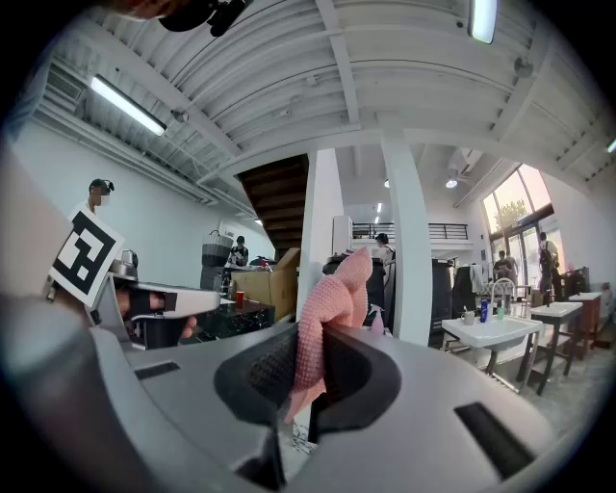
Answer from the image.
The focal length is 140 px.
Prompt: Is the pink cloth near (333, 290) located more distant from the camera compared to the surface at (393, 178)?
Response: No.

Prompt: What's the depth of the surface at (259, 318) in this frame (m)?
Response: 0.97

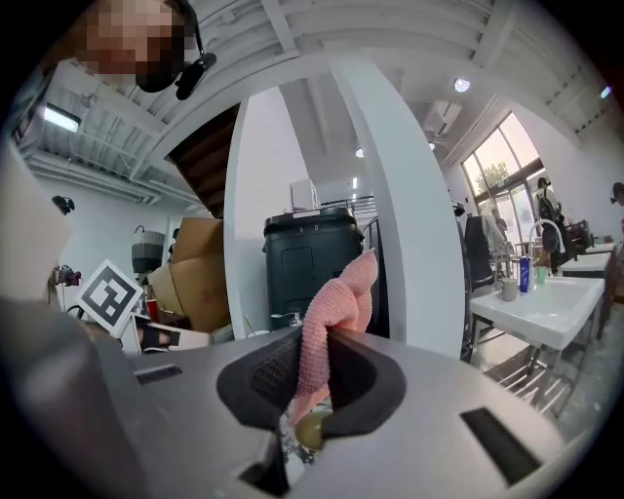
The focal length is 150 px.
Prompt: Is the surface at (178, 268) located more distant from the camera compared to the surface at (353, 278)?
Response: Yes.

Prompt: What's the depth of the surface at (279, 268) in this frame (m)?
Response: 0.73

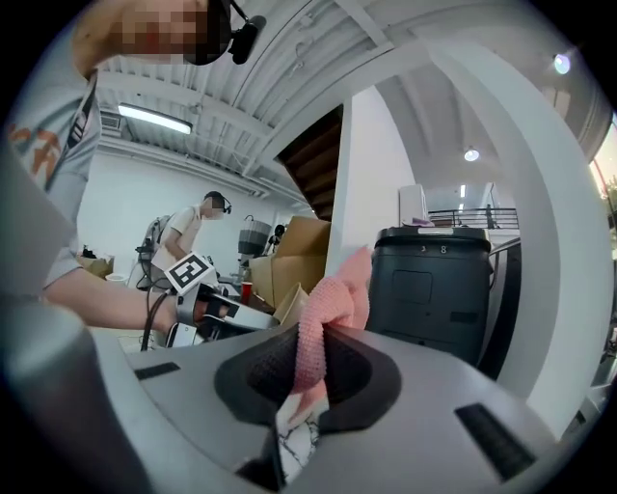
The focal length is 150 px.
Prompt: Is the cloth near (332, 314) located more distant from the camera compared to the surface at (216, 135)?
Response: No.

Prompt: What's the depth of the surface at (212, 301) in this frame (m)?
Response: 0.19

